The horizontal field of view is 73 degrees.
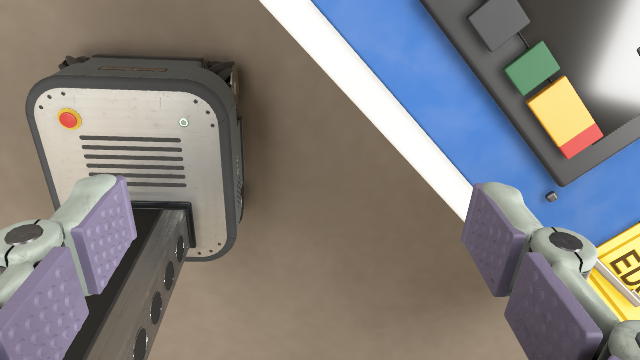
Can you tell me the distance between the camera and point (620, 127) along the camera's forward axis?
37.4cm

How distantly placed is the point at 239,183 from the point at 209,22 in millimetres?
394

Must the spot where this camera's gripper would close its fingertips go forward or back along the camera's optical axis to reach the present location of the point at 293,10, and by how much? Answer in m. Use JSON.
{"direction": "forward", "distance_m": 0.196}

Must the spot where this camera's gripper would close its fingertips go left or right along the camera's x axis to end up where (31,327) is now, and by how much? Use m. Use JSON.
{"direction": "left", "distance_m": 0.052}

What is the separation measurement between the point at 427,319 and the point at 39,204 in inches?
51.67

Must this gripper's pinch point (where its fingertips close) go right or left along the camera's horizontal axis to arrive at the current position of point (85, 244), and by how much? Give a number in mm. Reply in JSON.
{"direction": "left", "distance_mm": 53}

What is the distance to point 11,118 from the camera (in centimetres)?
114.8

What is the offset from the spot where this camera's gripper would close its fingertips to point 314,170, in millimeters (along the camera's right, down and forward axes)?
(-10, -36, 1108)

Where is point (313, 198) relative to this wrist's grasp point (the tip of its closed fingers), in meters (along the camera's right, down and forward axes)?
(-0.014, 0.046, 1.154)

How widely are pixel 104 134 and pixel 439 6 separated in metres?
0.799

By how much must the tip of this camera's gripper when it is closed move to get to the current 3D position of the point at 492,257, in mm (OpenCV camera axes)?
(54, 13, -16)

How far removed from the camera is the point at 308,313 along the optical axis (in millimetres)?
1529

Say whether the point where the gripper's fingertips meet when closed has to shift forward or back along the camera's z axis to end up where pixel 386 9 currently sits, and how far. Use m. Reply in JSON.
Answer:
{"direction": "forward", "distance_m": 0.192}

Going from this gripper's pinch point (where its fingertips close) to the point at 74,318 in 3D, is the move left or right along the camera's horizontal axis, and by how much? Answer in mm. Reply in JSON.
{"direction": "left", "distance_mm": 53}

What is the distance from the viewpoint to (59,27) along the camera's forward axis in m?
1.038

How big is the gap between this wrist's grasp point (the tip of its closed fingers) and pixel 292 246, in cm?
126.0

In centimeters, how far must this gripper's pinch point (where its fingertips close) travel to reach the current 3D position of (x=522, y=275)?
6.6

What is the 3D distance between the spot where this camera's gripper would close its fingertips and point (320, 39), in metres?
0.240

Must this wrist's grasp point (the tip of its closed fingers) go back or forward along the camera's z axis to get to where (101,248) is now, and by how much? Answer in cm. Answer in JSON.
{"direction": "back", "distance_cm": 2.2}

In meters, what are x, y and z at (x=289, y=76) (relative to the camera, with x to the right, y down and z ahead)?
(-0.078, -0.264, 1.111)
